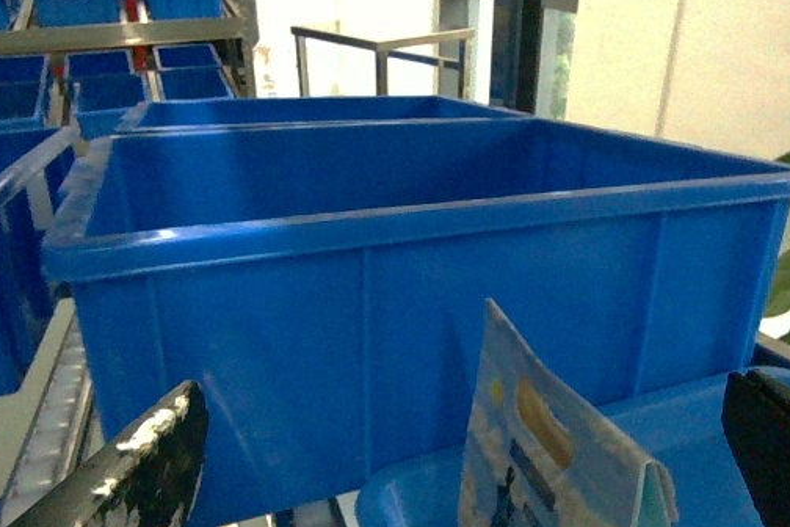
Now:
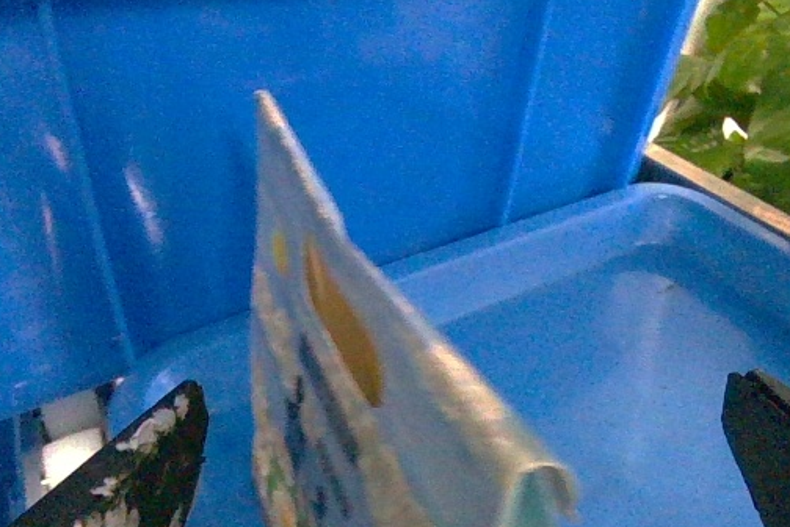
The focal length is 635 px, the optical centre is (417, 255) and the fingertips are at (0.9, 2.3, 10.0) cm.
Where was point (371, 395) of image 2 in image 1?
[563, 461]
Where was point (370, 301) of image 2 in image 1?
[566, 404]
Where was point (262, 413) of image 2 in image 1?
[469, 510]
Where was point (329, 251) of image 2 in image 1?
[538, 383]
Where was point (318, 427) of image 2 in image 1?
[524, 495]
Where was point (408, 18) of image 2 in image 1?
[563, 248]
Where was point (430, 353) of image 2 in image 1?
[601, 421]
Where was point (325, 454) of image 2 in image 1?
[529, 511]
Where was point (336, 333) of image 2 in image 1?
[538, 432]
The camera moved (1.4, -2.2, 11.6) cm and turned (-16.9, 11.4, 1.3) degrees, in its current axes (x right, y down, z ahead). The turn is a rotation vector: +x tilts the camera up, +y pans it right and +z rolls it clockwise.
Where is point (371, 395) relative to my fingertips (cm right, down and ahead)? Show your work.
Match in image 1: (563, 461)
Lens distortion: small
Corrected for the turn = (563, 461) rotated by (16.9, -11.4, -1.3) degrees = (432, 262)
Shift in y = 262 - 395 = -133 px
Pixels from centre = 262 - 255 = 7 px
Depth = (focal length * move down - pixels from centre * move ahead) / shift = (635 * (-2.2) - 7 * 11.6) / (-133) = (-1397 - 81.2) / (-133) = -1478.2 / (-133) = 11.1 cm
Right of the camera = (x - centre x) * depth / focal length = (371 - 417) * 11.1 / 635 = -0.8 cm
Down from the camera = (y - centre y) * depth / focal length = (395 - 255) * 11.1 / 635 = 2.4 cm
From the fingertips = (right, down, depth) - fingertips = (-0.8, 2.4, 11.1) - (0.9, 2.3, 10.0) = (-1.7, 0.1, 1.1) cm
If I closed now, would that point be between the fingertips? maybe
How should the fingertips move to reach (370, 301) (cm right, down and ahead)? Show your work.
Match in image 1: (566, 404)
Lens distortion: small
Corrected for the turn = (566, 404) rotated by (16.9, -11.4, -1.3) degrees = (435, 210)
Shift in y = 210 - 301 = -91 px
Pixels from centre = 210 - 255 = -45 px
Depth = (focal length * move down - pixels from centre * move ahead) / shift = (635 * (-2.2) - (-45) * 11.6) / (-91) = (-1397 - (-522)) / (-91) = -875 / (-91) = 9.6 cm
Right of the camera = (x - centre x) * depth / focal length = (370 - 417) * 9.6 / 635 = -0.7 cm
Down from the camera = (y - centre y) * depth / focal length = (301 - 255) * 9.6 / 635 = 0.7 cm
From the fingertips = (right, down, depth) - fingertips = (-0.7, 0.7, 9.6) - (0.9, 2.3, 10.0) = (-1.6, -1.6, -0.4) cm
If I closed now, would that point be between the fingertips? maybe
